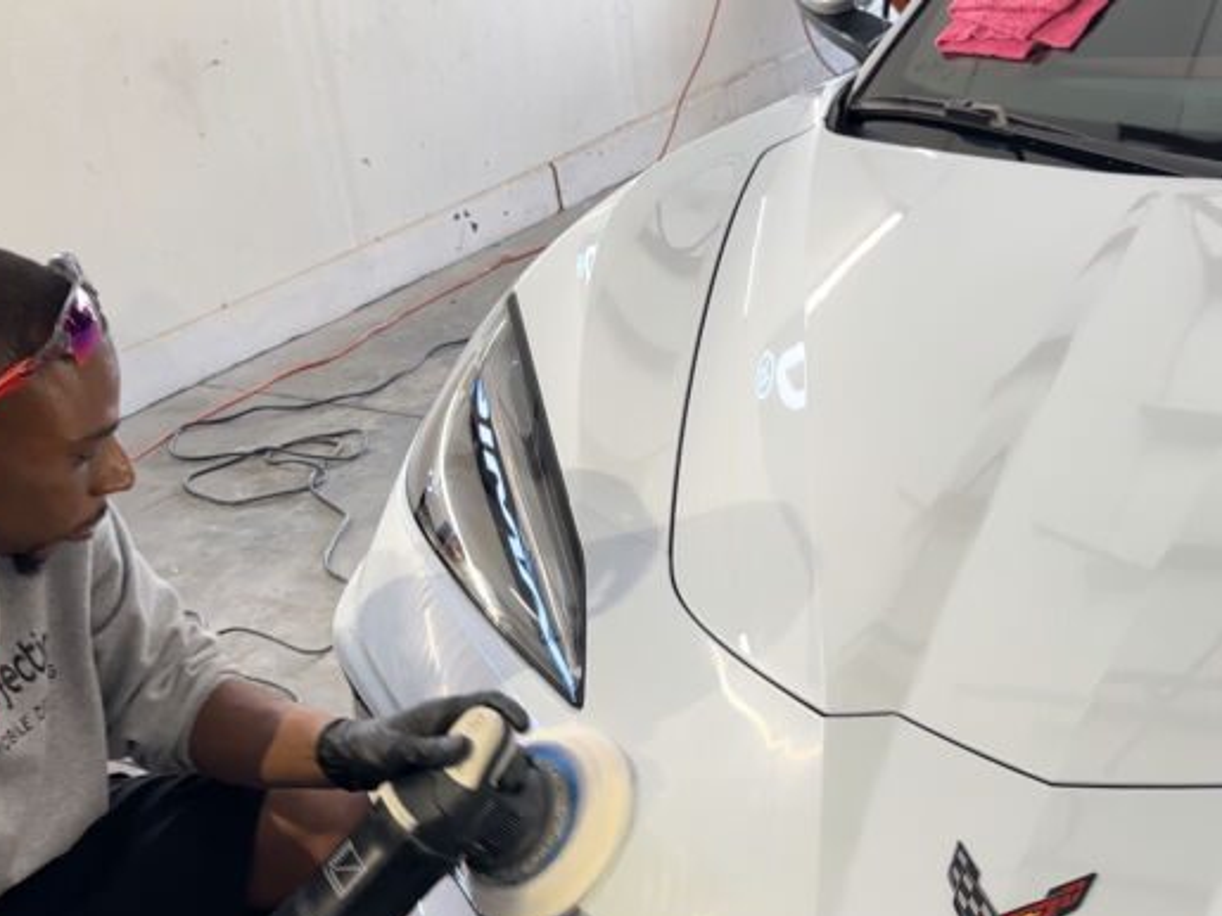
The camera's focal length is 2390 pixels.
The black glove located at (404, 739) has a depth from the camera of 1.89m.
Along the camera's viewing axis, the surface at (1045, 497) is 1.78m out.
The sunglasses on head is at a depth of 1.80m.
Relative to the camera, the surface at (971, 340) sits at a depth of 1.92m.
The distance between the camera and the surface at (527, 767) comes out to 1.79m.
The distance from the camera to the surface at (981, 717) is 1.68m.
